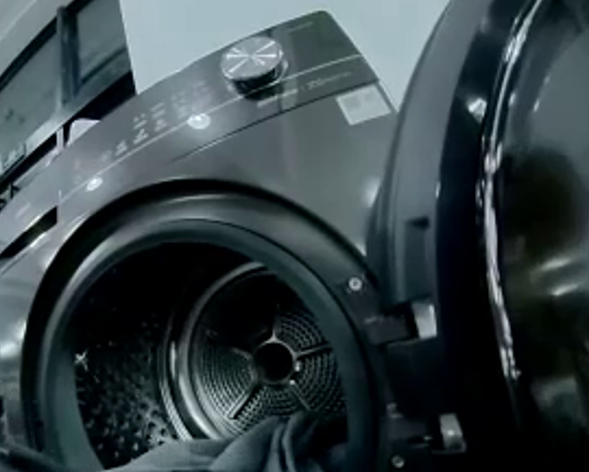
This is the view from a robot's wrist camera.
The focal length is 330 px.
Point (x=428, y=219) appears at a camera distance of 19 centimetres.
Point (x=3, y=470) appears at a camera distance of 10 centimetres.
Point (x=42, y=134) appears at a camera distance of 219 centimetres.
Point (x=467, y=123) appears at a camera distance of 18 centimetres.
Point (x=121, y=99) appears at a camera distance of 217 centimetres.
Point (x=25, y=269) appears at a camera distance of 35 centimetres.
